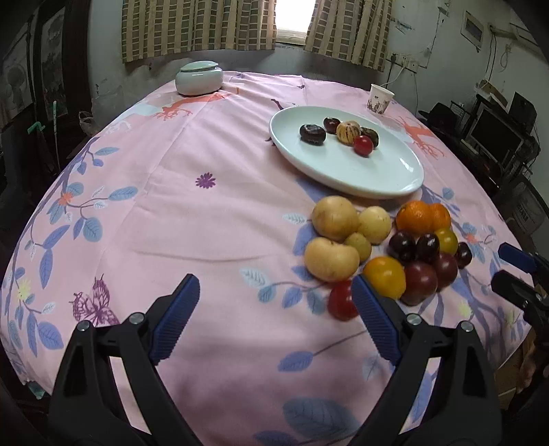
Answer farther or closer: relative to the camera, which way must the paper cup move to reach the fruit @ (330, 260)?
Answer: closer
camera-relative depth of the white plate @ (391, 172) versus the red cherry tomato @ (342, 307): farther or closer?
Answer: farther
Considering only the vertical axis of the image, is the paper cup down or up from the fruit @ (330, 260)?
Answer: up
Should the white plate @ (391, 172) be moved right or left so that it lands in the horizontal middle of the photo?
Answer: left
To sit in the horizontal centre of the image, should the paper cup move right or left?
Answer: left
